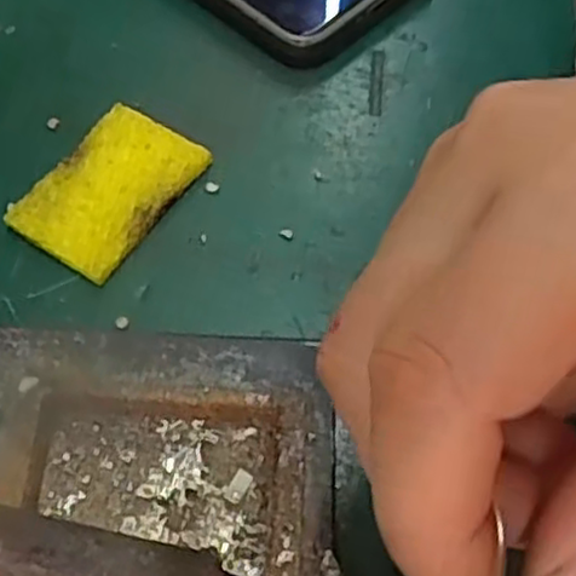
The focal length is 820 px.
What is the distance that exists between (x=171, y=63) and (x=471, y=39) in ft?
0.35

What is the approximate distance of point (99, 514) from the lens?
20.8 cm

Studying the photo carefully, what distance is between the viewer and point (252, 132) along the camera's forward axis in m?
0.27

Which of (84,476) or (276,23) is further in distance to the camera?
(276,23)

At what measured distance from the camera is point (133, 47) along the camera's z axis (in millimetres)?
287

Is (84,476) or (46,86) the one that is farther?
(46,86)

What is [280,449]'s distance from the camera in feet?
0.68

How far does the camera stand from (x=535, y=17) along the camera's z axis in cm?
29.7

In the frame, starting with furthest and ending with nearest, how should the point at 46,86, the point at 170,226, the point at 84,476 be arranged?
the point at 46,86, the point at 170,226, the point at 84,476

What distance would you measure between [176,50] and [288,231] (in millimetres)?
87

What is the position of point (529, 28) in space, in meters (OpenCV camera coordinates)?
(0.087, -0.094, 0.295)

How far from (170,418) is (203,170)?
0.270ft

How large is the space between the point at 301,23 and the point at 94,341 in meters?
0.13

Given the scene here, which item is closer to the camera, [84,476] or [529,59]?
[84,476]

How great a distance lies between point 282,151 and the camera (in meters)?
0.27

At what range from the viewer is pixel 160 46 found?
11.32 inches

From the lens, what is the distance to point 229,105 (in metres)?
0.28

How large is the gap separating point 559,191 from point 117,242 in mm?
155

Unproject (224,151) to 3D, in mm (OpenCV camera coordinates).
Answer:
(-21, -45, 266)

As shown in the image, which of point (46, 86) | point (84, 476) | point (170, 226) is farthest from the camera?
point (46, 86)

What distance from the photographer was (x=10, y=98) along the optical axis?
276 mm

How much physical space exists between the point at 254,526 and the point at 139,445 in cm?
3.7

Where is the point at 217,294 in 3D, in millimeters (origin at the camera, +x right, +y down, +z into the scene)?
(-21, 1, 241)
